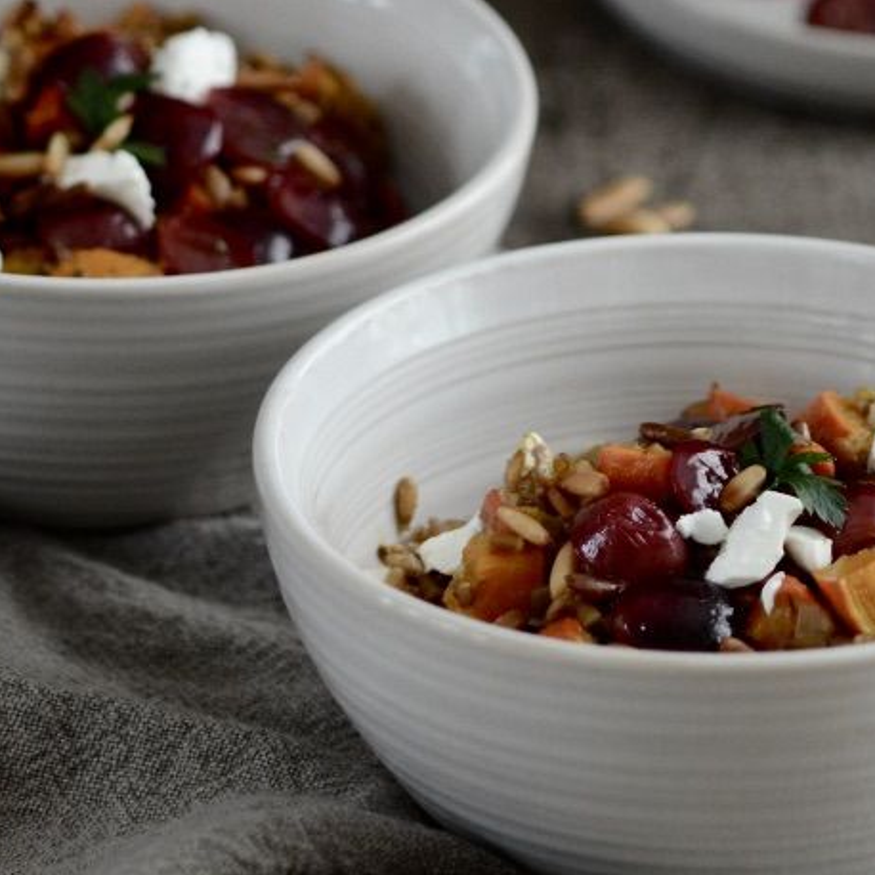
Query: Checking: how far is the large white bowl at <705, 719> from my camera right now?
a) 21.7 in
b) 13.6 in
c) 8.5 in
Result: a
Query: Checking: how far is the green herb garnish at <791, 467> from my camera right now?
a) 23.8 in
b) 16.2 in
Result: a
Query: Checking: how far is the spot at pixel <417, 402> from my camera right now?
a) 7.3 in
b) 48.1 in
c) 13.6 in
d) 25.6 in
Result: d
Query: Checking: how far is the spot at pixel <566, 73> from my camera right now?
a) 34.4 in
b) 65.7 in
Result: a
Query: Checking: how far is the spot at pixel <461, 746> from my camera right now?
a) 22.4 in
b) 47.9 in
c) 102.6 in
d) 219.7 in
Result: a
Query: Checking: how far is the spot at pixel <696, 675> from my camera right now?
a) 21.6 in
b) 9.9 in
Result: a
